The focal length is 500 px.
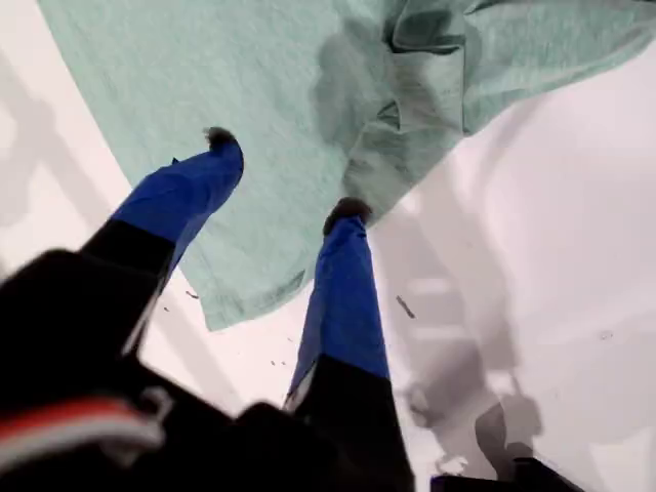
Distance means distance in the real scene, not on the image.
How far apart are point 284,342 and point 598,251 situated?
0.21m

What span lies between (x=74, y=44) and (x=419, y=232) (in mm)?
241

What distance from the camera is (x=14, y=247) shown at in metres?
0.42

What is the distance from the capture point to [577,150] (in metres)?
0.23

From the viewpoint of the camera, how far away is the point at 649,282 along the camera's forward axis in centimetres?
23.8

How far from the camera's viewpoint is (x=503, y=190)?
247 mm

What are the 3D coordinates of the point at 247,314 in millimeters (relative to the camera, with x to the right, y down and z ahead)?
(-55, 48, 355)

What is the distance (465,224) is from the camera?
26.5 centimetres

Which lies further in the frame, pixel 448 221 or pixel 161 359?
pixel 161 359

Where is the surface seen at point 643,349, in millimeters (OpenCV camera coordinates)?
(159, 52, 253)

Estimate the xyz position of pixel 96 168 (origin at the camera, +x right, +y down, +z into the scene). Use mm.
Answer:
(-160, -54, 354)

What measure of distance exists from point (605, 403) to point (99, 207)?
0.35 metres

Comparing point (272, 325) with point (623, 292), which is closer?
point (623, 292)

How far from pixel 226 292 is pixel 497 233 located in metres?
0.19

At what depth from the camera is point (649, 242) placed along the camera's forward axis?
0.755 ft

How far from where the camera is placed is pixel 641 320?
0.25 m

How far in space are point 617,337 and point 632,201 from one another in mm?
73

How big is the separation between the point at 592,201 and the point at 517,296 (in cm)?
6.3

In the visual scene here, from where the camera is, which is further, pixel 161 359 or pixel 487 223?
pixel 161 359

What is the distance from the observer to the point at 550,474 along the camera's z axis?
0.966ft

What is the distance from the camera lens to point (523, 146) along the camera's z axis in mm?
234
